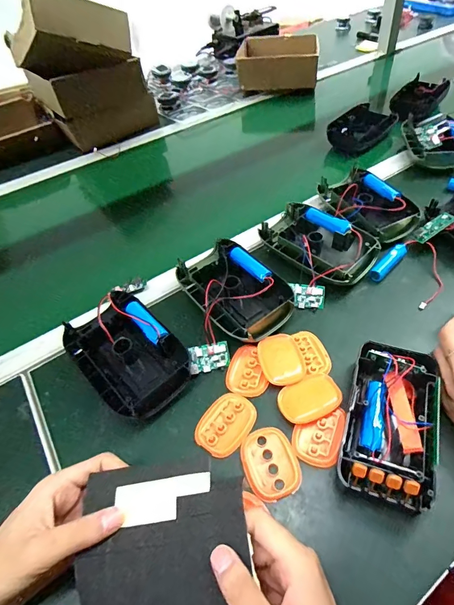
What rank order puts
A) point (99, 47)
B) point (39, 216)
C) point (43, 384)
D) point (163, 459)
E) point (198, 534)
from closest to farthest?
point (198, 534)
point (163, 459)
point (43, 384)
point (99, 47)
point (39, 216)

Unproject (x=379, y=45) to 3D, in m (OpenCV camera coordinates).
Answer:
(0.452, -0.758, 1.010)

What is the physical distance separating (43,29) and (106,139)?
0.733ft

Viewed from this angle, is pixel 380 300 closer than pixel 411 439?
No

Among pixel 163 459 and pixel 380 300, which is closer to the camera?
pixel 163 459

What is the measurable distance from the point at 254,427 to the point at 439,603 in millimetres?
841

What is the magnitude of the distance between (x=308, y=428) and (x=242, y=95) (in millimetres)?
885

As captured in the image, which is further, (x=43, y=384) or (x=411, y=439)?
(x=43, y=384)

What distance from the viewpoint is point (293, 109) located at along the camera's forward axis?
0.973 meters

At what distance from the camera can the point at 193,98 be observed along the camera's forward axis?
36.50 inches

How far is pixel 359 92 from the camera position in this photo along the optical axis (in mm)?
1081

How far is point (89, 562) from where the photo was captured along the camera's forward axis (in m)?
0.257

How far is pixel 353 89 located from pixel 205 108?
0.506 m

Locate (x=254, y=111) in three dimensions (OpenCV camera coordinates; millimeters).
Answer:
(78, -510, 942)

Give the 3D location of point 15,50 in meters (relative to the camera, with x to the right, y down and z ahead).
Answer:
(-0.400, -0.485, 0.717)

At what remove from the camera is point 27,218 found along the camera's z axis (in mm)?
757

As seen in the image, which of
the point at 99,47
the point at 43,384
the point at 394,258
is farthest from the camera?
the point at 99,47

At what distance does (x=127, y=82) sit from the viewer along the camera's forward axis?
774 millimetres

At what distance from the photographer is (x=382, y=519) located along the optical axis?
0.296 m

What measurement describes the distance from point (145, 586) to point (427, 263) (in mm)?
464

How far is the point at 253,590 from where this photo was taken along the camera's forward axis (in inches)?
8.73

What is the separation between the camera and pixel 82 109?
0.761m

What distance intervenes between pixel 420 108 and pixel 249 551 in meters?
0.867
